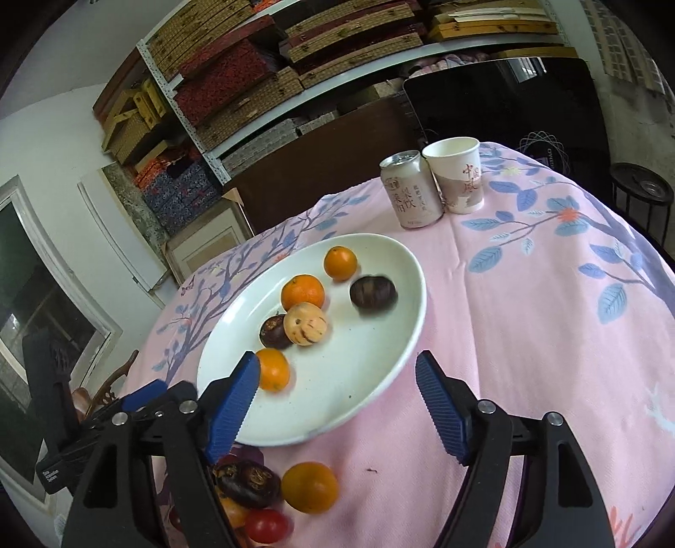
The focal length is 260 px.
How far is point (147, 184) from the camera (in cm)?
118.4
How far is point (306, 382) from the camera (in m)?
0.217
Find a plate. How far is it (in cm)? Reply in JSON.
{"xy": [338, 373], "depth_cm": 20.9}
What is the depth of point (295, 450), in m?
0.176
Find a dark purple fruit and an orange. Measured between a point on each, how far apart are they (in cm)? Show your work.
Dark purple fruit: at (273, 335), depth: about 25.4 cm
Orange: at (303, 288), depth: about 26.2 cm
Offset across the image: about 5.7 cm
Depth offset = 26.2 - 25.4 = 0.8 cm
Distance = sqrt(offset across the image^2 + depth offset^2) = sqrt(5.7^2 + 0.8^2) = 5.8 cm
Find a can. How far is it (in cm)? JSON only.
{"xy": [406, 175], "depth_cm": 27.7}
